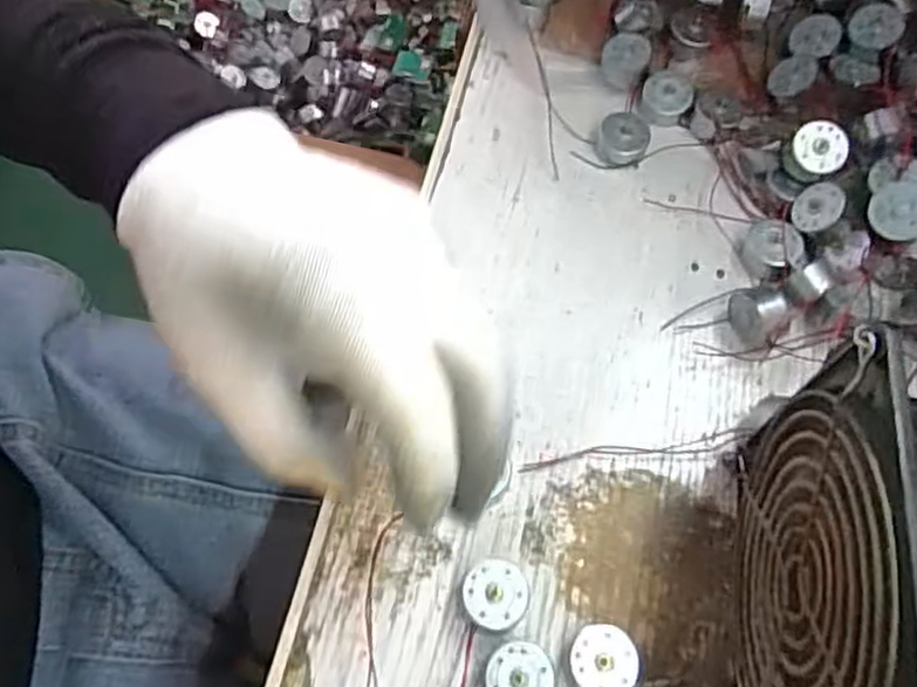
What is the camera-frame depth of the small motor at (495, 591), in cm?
27.5
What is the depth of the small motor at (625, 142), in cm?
36.6
